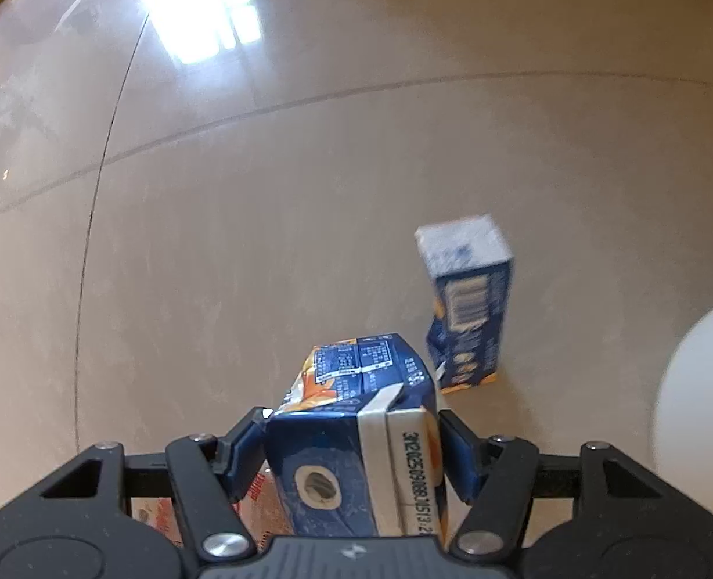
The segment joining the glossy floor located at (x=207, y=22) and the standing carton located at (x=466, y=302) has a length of 0.60 m.
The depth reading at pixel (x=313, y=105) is 0.43 m.
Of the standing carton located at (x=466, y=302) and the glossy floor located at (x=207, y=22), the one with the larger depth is the glossy floor.
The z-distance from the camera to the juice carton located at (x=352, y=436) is 0.12 m.
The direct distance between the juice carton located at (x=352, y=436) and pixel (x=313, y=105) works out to 0.40 m.
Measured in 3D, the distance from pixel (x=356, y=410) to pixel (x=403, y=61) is 0.45 m.
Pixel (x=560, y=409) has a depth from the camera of 0.29 m.
